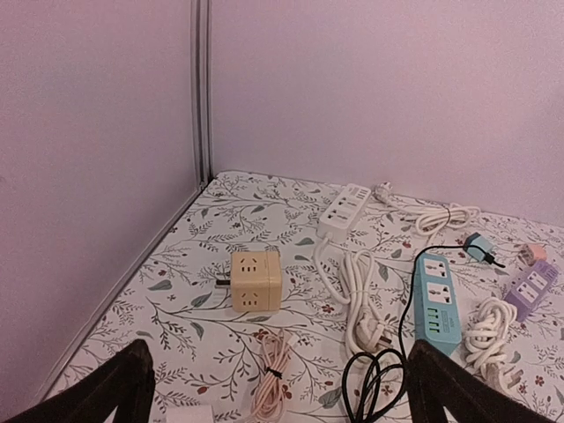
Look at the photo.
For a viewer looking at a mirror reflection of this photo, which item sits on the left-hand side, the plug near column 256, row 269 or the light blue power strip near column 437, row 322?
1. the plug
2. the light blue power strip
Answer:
2
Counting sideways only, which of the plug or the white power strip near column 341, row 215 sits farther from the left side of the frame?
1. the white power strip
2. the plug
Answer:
1
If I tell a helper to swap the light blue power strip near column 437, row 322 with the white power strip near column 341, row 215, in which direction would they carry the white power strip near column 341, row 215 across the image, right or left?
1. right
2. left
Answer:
1
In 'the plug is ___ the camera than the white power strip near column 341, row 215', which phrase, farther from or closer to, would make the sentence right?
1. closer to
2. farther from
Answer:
1
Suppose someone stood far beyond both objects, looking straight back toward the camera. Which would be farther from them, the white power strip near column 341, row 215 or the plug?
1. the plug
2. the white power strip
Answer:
1
